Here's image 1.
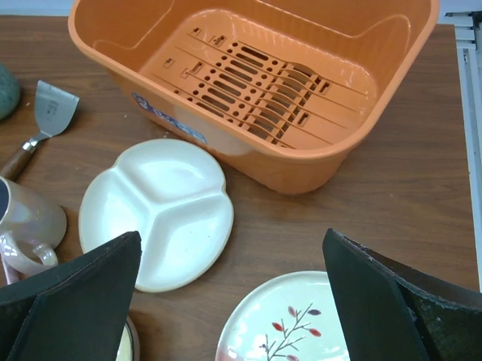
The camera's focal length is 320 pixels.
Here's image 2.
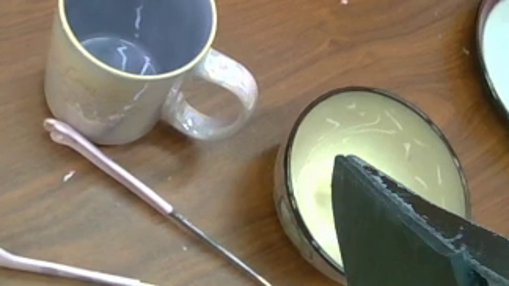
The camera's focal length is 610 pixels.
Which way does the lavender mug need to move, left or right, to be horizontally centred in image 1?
right
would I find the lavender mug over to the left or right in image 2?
left
